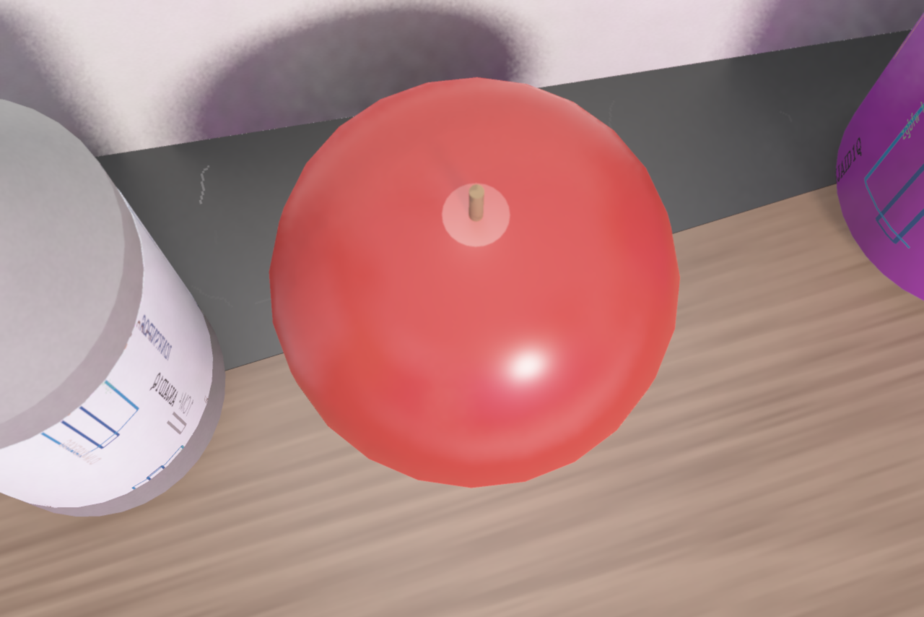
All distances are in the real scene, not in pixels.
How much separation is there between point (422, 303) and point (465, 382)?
0.015 metres

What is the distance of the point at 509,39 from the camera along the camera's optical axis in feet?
0.886

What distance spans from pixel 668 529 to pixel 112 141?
15.3 cm

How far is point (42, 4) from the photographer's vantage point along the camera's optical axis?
0.747 feet

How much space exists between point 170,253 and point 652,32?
4.76 inches

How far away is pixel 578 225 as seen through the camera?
20.9 cm

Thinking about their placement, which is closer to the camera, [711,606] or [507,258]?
[507,258]

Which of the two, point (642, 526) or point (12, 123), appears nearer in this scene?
point (12, 123)

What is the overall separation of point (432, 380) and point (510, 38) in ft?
0.314

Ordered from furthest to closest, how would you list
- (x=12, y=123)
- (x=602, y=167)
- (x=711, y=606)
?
1. (x=711, y=606)
2. (x=602, y=167)
3. (x=12, y=123)

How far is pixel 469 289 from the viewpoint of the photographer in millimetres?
205

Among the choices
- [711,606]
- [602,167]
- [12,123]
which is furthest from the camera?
[711,606]

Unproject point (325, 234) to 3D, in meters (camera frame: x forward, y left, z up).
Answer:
(0.214, 0.024, 0.013)

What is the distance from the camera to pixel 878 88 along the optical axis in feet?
0.849

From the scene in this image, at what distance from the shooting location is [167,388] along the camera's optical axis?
22.8 cm

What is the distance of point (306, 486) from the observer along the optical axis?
0.878 ft

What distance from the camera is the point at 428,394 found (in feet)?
0.686

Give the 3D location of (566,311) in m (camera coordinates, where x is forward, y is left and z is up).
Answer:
(0.207, -0.018, -0.001)

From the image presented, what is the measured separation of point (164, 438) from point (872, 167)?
155mm

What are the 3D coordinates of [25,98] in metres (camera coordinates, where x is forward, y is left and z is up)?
(0.259, 0.092, 0.044)

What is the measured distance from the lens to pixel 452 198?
8.19 inches

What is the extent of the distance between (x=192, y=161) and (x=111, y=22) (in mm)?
56
